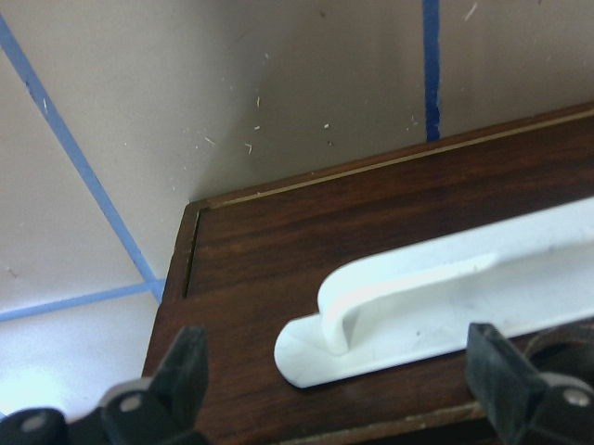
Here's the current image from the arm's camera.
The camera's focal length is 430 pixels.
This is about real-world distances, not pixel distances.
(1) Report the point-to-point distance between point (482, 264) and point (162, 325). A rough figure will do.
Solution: 16 centimetres
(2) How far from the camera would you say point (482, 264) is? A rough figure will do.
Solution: 18 centimetres
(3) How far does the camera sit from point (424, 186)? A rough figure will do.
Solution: 26 centimetres
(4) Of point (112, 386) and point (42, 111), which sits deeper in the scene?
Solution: point (112, 386)
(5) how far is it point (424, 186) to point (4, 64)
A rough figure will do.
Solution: 26 centimetres
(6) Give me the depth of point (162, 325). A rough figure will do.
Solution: 23 centimetres
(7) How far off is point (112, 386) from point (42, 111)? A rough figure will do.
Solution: 30 centimetres
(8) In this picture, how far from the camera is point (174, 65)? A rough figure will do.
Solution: 26 centimetres
